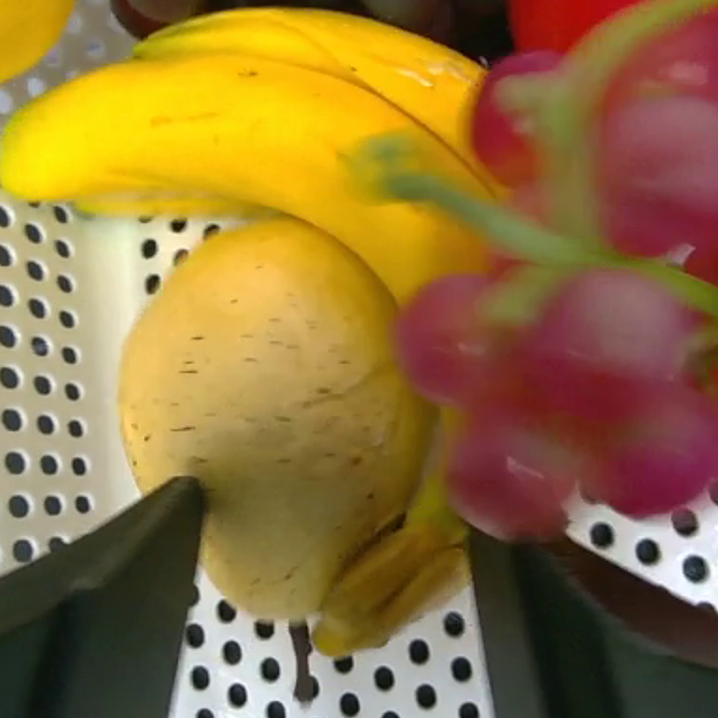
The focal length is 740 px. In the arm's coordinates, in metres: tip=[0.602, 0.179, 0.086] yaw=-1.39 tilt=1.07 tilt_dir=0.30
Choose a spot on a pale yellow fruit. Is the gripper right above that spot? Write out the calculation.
Pale yellow fruit: pixel (261, 387)
Going straight down, the gripper lands at: (332, 503)
Error right in the image: about -0.008 m
Error up in the image: about 0.020 m
Image right, in the arm's axes = (cos(yaw), sin(yaw)) = (cos(-1.39), sin(-1.39)) = (0.180, -0.984)
Image up, in the arm's axes = (-sin(yaw), cos(yaw)) = (0.984, 0.180)
Move = error right * image right + error up * image up = -0.008 * (0.180, -0.984) + 0.020 * (0.984, 0.180) = (0.018, 0.011) m
New position = tip + move = (0.602, 0.179) + (0.018, 0.011) = (0.620, 0.190) m
Distance to move = sqrt(0.018^2 + 0.011^2) = 0.021 m
Lined up (within 0.02 m)? 0.021 >= 0.02, so no
